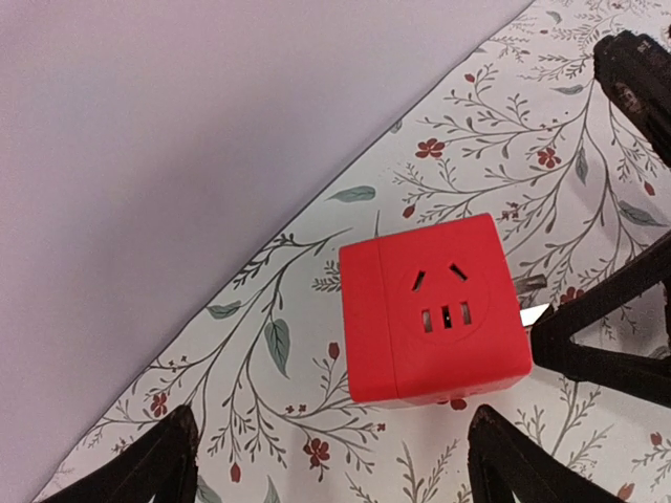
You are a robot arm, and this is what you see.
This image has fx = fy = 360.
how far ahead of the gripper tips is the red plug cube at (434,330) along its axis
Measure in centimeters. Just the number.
2.5
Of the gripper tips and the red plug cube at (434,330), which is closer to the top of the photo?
the red plug cube at (434,330)
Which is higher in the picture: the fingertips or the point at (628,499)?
the fingertips
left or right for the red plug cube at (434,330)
right
